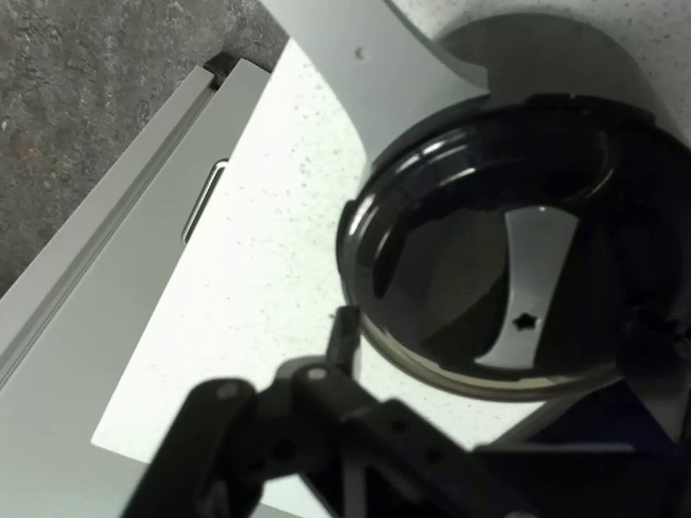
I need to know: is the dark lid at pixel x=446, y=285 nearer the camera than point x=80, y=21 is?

yes

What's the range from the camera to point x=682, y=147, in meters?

0.114m

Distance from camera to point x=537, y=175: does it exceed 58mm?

yes

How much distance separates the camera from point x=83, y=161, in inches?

56.4in

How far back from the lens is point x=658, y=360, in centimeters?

12.8cm

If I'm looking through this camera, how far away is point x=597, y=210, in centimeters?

12.3cm

